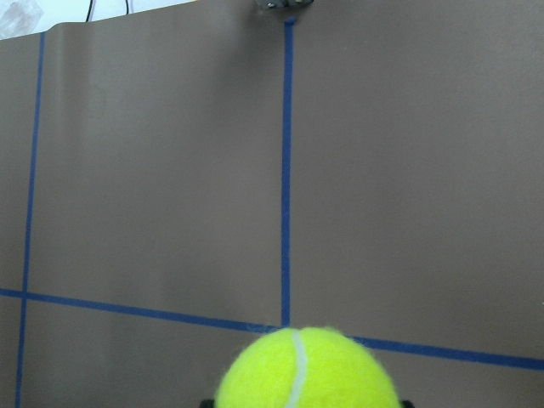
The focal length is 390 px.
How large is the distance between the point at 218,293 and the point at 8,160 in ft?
1.33

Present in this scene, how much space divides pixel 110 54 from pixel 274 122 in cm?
27.0

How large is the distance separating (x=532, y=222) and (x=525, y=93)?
119mm

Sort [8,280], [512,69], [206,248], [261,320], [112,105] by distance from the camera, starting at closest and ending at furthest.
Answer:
[512,69] → [261,320] → [206,248] → [112,105] → [8,280]

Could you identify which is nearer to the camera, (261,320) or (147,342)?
(261,320)

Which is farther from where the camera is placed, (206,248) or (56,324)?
(56,324)

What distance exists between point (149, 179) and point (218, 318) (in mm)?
196

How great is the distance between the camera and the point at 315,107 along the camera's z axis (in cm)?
43.2

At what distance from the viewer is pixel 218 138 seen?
0.47 m

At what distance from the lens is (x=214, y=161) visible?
471 millimetres

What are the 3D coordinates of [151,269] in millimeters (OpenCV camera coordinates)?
(-151, 84, 491)

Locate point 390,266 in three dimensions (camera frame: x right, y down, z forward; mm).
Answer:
(118, 64, 392)

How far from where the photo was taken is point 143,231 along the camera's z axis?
500mm

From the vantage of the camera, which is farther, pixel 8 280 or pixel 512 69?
pixel 8 280

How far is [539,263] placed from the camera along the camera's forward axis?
348mm

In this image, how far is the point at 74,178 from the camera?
0.55 metres

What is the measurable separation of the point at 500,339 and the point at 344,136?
24.3 cm

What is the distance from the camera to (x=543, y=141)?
13.91 inches

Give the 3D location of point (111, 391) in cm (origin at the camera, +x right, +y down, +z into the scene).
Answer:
(-20.5, 24.1, 49.9)

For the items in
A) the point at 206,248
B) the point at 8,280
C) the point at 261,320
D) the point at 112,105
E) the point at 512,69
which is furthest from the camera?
the point at 8,280

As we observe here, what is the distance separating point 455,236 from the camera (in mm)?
373

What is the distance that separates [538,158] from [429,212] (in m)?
0.10

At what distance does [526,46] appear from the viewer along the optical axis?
0.36 m
